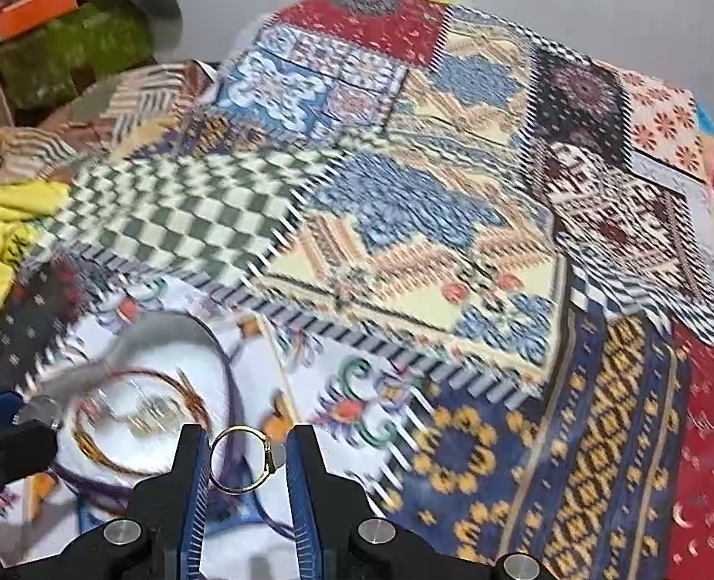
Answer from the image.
What's the depth of the point at (318,279) in this frame?
26.5 cm
What's the depth of the point at (78,79) in this frame?
103.2 cm
What's the depth of the point at (130,352) in this frame?
21.6 cm
What's the depth of the point at (403,4) in this frame?
65.4 cm
